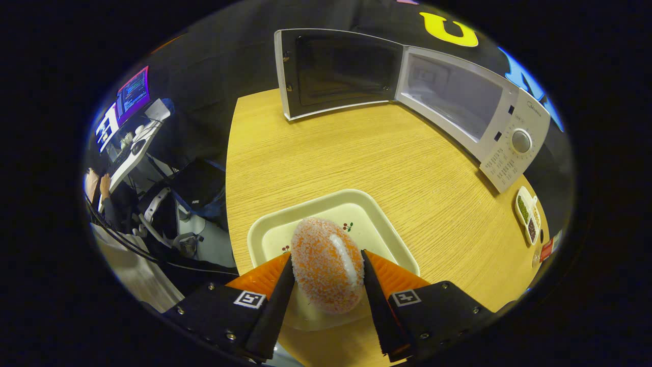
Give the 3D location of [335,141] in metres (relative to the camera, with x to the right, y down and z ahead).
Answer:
(0.015, -0.088, 0.268)

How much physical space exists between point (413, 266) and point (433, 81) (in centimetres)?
43.1

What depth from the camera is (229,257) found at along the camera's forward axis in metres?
0.83

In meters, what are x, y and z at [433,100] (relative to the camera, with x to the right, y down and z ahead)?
(0.268, -0.246, 0.287)

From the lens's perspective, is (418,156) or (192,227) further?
(192,227)

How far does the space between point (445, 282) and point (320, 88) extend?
36.0cm

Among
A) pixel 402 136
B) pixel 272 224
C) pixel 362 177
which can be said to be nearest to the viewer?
pixel 272 224

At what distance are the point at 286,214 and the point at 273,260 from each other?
6.2 cm

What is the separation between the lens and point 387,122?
1.036 ft

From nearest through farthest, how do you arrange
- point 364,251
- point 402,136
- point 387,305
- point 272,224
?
point 387,305
point 364,251
point 272,224
point 402,136

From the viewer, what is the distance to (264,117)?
334mm

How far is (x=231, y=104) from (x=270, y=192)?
106.2 centimetres

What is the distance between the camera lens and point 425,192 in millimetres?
203

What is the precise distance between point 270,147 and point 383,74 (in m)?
0.34

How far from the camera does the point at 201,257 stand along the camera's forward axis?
31.15 inches

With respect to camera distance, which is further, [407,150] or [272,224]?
[407,150]

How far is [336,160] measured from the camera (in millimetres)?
239

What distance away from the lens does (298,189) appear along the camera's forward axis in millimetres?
207

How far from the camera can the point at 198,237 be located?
87.4cm

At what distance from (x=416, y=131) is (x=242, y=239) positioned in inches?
15.28

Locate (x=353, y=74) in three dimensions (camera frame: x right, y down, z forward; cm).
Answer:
(5.7, -27.5, 27.0)

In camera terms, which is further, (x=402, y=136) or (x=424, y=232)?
(x=402, y=136)

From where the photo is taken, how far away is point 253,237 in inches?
6.03
